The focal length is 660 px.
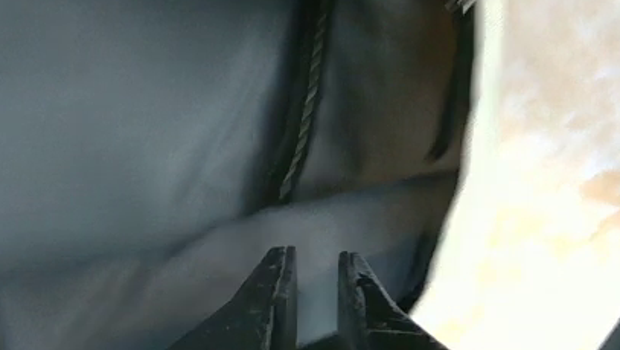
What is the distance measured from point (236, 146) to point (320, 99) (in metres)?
0.033

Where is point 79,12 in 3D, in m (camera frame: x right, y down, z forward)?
(-0.069, -0.049, 0.198)

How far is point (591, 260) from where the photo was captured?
0.274 m

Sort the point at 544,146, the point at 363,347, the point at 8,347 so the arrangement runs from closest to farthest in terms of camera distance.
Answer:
1. the point at 363,347
2. the point at 8,347
3. the point at 544,146

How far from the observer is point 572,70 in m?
0.288

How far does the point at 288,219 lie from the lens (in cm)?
20.0

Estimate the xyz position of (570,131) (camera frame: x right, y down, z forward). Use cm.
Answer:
(11.2, -1.9, 28.2)

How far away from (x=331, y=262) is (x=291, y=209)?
0.023m

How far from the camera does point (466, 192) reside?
0.188 meters

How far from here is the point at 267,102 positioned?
0.216 meters

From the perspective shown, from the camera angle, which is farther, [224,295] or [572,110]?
[572,110]

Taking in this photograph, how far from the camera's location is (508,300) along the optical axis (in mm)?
255

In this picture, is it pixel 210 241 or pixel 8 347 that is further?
pixel 210 241

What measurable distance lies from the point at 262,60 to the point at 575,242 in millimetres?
153

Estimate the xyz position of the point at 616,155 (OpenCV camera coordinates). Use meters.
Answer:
(0.135, -0.008, 0.290)

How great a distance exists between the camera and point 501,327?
0.827 feet

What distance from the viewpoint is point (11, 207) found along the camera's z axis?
0.586 feet

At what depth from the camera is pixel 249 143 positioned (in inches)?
8.36

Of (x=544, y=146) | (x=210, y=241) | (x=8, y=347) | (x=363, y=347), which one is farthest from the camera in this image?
(x=544, y=146)

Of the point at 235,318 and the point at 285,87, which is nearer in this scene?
the point at 235,318

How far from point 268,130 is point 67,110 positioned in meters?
0.062

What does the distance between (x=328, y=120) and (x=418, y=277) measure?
0.064 meters

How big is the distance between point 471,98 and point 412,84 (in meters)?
0.028
